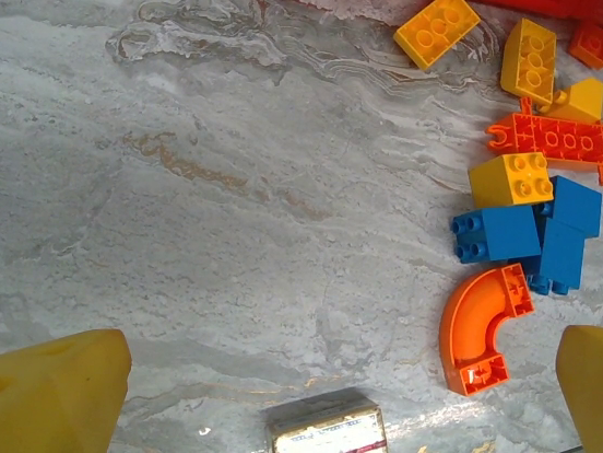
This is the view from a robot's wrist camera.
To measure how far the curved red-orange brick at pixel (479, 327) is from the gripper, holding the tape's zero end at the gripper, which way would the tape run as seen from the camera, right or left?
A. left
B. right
B.

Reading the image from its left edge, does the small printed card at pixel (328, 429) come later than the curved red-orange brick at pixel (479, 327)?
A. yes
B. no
B.

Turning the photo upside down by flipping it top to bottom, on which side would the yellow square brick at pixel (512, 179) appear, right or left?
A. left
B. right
B.

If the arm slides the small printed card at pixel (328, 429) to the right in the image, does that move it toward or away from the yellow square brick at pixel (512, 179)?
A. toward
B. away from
A.

